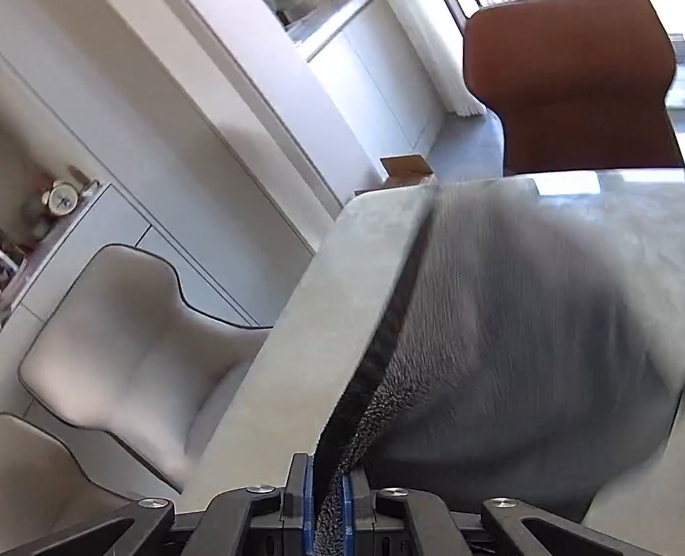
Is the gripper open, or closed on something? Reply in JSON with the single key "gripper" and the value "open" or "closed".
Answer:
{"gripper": "closed"}
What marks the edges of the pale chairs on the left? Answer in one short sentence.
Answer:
The pale chairs have dark piping along their edges.
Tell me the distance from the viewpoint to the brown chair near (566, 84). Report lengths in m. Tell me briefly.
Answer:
0.89 meters, roughly.
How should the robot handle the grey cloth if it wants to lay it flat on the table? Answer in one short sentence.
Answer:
Keep a firm pinch on its edge and lower it slowly so it spreads out without bunching up.
